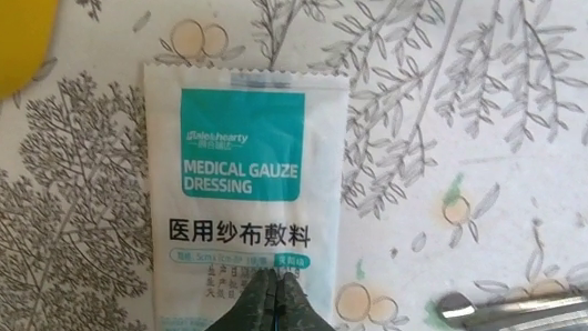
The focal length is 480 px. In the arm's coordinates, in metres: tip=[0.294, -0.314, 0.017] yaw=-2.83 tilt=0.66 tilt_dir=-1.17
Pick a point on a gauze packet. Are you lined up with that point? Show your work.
Gauze packet: pixel (245, 126)
Going straight down, the gripper lands at: (276, 278)
Gap right in the image ≈ -0.009 m
Gap up in the image ≈ 0.048 m
Image right, in the arm's axes = (cos(yaw), sin(yaw)) = (cos(-2.83), sin(-2.83)) = (-0.952, -0.307)
Image up, in the arm's axes = (-sin(yaw), cos(yaw)) = (0.307, -0.952)
Move = gap right · image right + gap up · image up = -0.009 · (-0.952, -0.307) + 0.048 · (0.307, -0.952) = (0.023, -0.043) m
Target = tip + move = (0.294, -0.314) + (0.023, -0.043) = (0.317, -0.357) m
Length of the move = √(0.023² + (-0.043)²) = 0.049 m
Lined up (within 0.02 m)? 0.049 ≥ 0.02, so no
